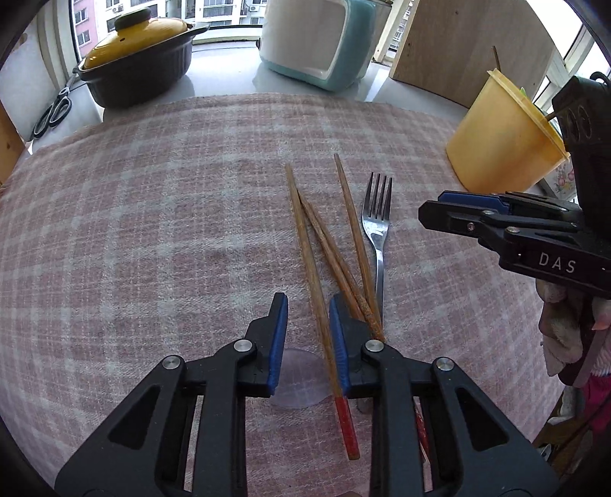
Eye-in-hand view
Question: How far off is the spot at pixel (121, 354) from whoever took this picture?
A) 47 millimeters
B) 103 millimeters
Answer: B

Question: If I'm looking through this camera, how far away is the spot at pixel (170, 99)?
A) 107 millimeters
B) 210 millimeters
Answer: B

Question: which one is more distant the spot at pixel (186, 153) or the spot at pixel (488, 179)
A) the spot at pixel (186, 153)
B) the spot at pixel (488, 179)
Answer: B

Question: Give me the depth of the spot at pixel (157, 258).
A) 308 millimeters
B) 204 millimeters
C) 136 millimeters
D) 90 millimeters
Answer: C

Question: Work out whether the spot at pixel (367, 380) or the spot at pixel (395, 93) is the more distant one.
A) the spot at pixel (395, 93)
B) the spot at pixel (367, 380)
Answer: A

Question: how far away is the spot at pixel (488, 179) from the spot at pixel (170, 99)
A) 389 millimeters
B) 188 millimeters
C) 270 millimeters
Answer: A

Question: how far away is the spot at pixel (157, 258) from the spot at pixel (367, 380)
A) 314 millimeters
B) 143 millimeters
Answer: B

